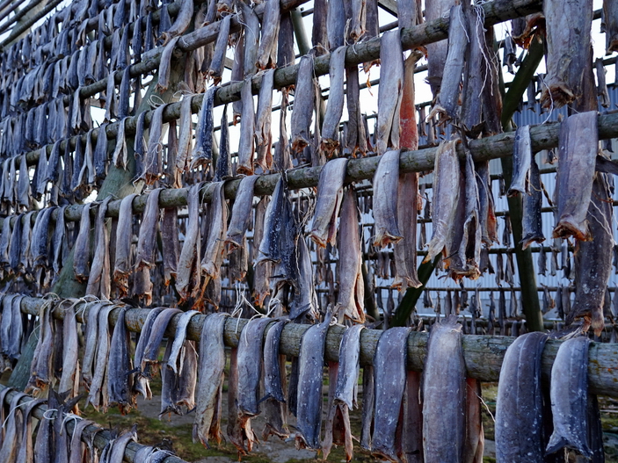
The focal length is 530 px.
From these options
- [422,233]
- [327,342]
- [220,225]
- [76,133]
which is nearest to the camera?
[327,342]

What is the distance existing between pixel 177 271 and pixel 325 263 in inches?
235

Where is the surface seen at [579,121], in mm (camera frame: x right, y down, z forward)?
(709, -286, 1475)

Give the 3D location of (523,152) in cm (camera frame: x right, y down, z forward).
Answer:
(59, -22, 154)

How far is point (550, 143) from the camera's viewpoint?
5.21 ft

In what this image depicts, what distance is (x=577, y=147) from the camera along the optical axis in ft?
4.79

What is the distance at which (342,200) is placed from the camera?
1.96 meters

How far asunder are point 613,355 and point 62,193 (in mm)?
2922

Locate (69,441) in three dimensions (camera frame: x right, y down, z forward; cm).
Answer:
(-117, 103, 244)

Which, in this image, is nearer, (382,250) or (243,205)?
(243,205)

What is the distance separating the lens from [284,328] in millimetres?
1929

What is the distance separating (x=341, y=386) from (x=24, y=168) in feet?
9.01

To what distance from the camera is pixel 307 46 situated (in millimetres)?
5181

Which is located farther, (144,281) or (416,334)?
(144,281)

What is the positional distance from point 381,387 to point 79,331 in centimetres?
179

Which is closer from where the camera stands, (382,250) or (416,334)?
(416,334)

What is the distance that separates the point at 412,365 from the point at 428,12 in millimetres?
1240

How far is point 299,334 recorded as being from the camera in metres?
1.89

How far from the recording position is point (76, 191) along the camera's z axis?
3134 mm

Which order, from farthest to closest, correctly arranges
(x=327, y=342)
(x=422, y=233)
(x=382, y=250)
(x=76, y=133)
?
(x=382, y=250) → (x=422, y=233) → (x=76, y=133) → (x=327, y=342)

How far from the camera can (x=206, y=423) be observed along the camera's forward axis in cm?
204

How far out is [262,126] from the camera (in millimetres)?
2261

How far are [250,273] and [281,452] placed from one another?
83.2 inches
